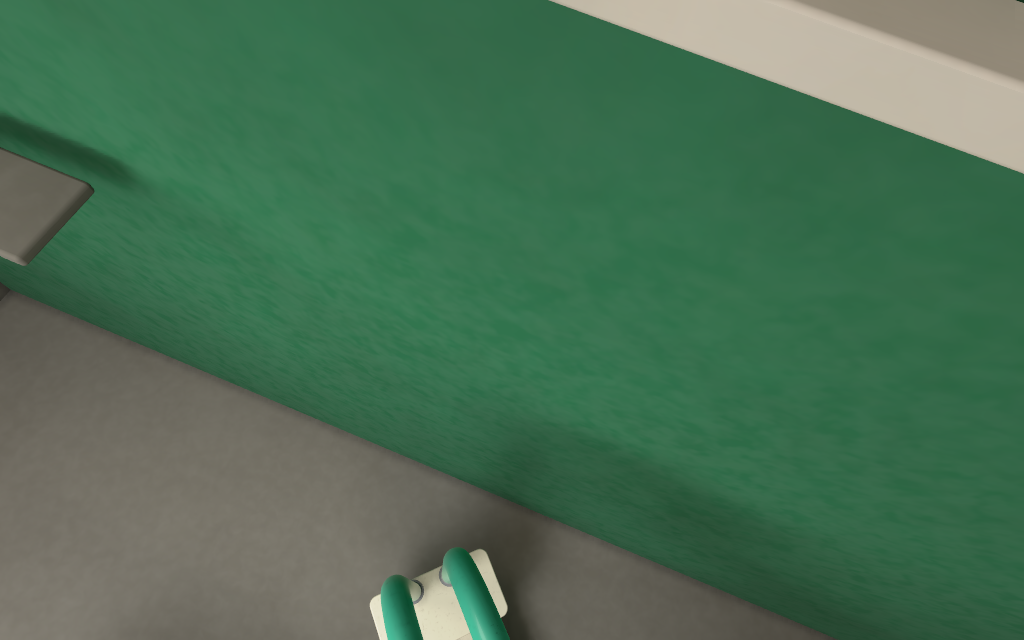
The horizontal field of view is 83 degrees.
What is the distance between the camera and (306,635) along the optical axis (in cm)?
230.7

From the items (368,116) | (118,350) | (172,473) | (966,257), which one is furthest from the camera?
(118,350)

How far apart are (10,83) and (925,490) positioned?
1759 mm

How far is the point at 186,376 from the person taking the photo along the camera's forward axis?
8.822 ft

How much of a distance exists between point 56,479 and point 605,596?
7.773 ft

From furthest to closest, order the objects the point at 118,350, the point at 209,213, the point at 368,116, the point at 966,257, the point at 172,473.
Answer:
the point at 118,350 → the point at 172,473 → the point at 209,213 → the point at 368,116 → the point at 966,257

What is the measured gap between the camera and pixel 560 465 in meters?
1.794

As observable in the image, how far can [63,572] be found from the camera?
2305 mm

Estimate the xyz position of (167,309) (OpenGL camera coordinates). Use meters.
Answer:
(-1.163, 0.035, -1.965)

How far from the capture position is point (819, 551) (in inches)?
61.48

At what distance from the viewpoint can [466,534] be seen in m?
2.534

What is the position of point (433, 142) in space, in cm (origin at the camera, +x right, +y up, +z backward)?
(-9.8, 22.2, -72.9)

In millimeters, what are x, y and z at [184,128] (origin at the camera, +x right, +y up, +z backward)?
(-520, 304, -924)

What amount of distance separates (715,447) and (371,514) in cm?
176.2

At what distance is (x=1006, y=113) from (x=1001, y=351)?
1.560ft

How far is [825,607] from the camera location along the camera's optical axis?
2092mm

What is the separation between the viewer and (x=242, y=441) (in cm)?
259.4

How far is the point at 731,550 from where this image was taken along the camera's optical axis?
1900 millimetres

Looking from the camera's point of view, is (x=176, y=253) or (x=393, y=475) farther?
(x=393, y=475)

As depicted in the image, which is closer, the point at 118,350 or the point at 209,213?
the point at 209,213

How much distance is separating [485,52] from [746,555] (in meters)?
1.835

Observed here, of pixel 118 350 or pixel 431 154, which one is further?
pixel 118 350

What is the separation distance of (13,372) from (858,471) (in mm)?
3259
